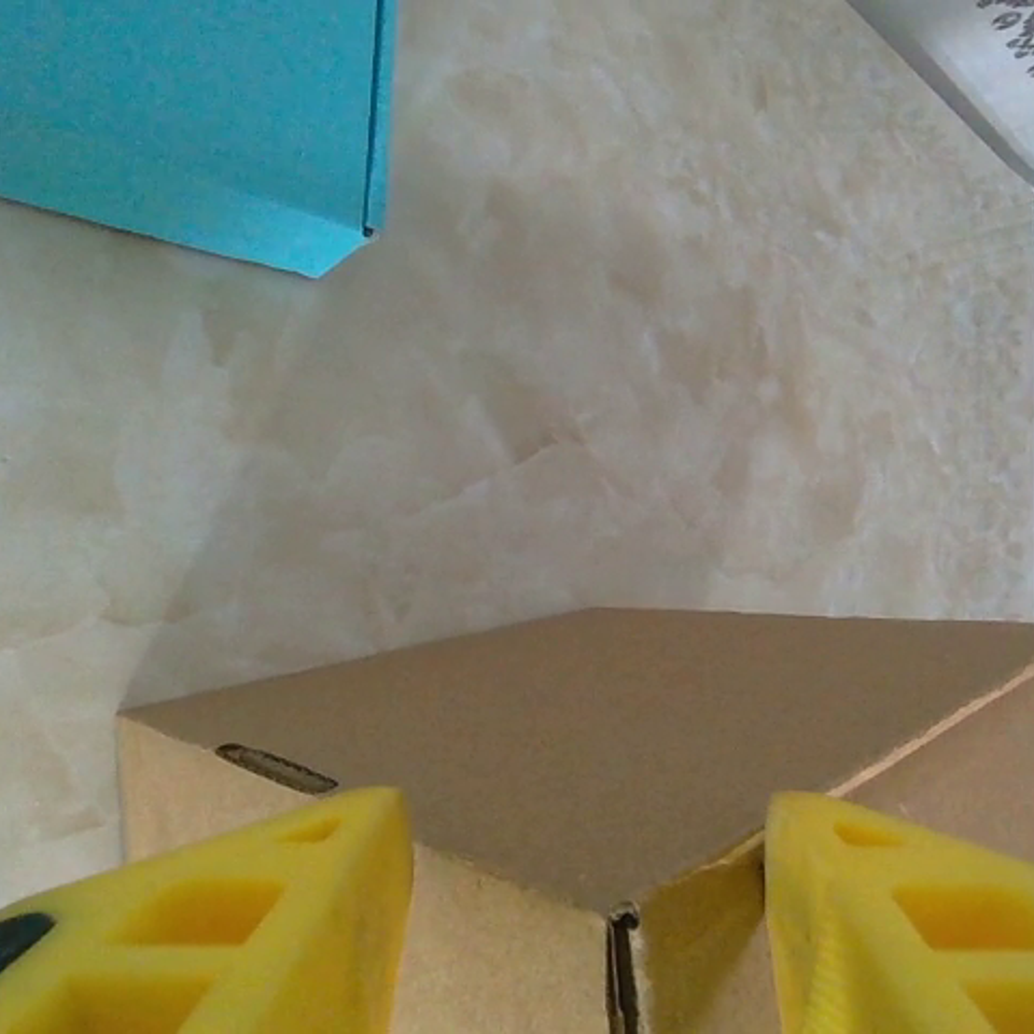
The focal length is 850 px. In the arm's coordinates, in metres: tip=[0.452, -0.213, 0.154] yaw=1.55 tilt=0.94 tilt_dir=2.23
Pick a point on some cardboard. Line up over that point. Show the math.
Cardboard: at (589, 763)
Going straight down, the gripper lands at: (585, 833)
Offset right in the image ≈ 0.022 m
Offset up in the image ≈ 0.002 m
Image right, in the arm's axes = (cos(yaw), sin(yaw)) = (cos(1.55), sin(1.55)) = (0.021, 1.000)
Image up, in the arm's axes = (-sin(yaw), cos(yaw)) = (-1.000, 0.021)
Move = offset right · image right + offset up · image up = 0.022 · (0.021, 1.000) + 0.002 · (-1.000, 0.021) = (-0.002, 0.022) m
Goal = tip + move = (0.452, -0.213) + (-0.002, 0.022) = (0.450, -0.191) m
Length of the move = √((-0.002)² + 0.022²) = 0.022 m
Lined up before moving (within 0.02 m)? 0.022 ≥ 0.02, so no
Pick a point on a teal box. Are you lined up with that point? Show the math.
Teal box: at (216, 128)
Going straight down, the gripper lands at: (585, 833)
Offset right in the image ≈ -0.002 m
Offset up in the image ≈ 0.122 m
Image right, in the arm's axes = (cos(yaw), sin(yaw)) = (cos(1.55), sin(1.55)) = (0.021, 1.000)
Image up, in the arm's axes = (-sin(yaw), cos(yaw)) = (-1.000, 0.021)
Move = offset right · image right + offset up · image up = -0.002 · (0.021, 1.000) + 0.122 · (-1.000, 0.021) = (-0.122, 0.001) m
Goal = tip + move = (0.452, -0.213) + (-0.122, 0.001) = (0.330, -0.212) m
Length of the move = √((-0.122)² + 0.001²) = 0.122 m
Lined up (within 0.02 m)? 0.122 ≥ 0.02, so no
